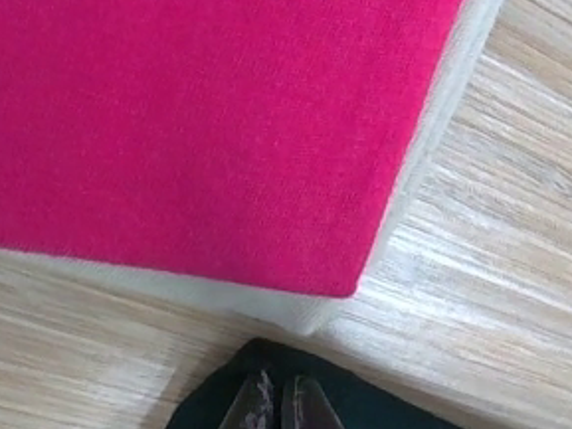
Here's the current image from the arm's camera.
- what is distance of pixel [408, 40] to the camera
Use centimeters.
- 10.5 centimeters
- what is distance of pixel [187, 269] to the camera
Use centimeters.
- 11.2 centimeters
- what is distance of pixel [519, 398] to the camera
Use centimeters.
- 17.1 centimeters
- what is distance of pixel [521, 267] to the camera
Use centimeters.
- 15.7 centimeters
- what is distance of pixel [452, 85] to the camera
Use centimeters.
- 13.6 centimeters
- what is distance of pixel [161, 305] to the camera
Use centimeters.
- 14.6 centimeters
